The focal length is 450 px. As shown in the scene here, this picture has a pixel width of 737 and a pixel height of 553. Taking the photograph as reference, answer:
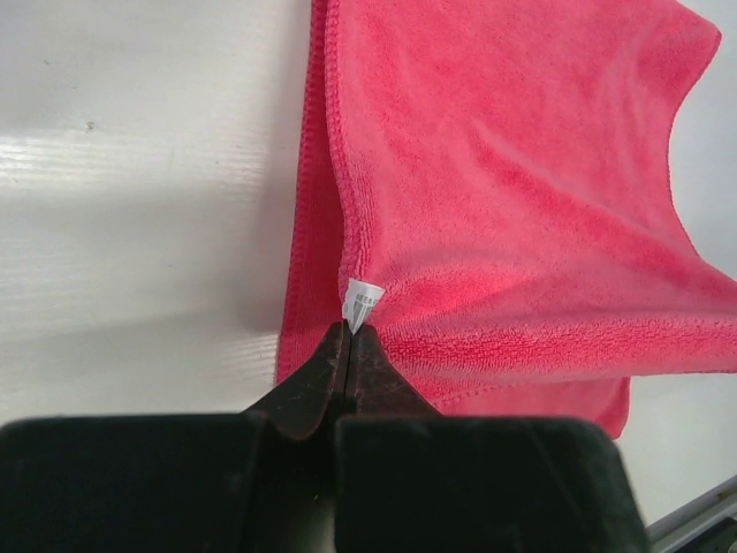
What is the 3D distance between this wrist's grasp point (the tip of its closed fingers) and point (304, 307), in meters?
0.07

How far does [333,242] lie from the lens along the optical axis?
0.690ft

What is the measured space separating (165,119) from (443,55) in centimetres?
13.5

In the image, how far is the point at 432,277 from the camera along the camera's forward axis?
0.19m

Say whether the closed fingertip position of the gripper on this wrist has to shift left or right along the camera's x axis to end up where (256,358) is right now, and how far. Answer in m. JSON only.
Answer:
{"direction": "left", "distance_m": 0.046}

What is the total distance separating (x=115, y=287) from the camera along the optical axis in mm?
173

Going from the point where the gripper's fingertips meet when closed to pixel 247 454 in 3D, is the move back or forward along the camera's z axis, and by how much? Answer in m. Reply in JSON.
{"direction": "back", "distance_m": 0.113}

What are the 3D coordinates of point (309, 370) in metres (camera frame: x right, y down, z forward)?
(-0.014, 0.020, 0.101)

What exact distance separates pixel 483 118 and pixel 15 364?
0.23 meters

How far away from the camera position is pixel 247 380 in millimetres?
203

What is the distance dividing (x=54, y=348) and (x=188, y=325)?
0.05 m

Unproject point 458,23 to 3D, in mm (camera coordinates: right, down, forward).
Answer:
(44, -130, 224)

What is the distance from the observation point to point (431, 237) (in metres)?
0.21

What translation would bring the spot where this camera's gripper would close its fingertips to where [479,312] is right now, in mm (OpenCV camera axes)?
(53, -3, 46)

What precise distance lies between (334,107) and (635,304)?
18.0 cm

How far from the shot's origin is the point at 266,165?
19.3 cm

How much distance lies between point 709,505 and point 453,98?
0.50 metres

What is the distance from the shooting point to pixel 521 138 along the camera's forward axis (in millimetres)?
250

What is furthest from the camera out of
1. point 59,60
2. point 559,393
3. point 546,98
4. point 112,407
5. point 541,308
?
point 559,393

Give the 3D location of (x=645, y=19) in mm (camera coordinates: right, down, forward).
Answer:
(177, -171, 288)

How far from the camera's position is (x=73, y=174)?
0.528ft

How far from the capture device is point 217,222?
0.19 m

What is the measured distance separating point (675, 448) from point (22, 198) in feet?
1.65

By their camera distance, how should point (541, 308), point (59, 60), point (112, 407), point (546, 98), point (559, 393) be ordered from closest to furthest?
1. point (59, 60)
2. point (112, 407)
3. point (541, 308)
4. point (546, 98)
5. point (559, 393)

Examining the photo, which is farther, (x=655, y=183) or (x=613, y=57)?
(x=655, y=183)

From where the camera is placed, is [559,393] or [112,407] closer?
[112,407]

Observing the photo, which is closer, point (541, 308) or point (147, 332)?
point (147, 332)
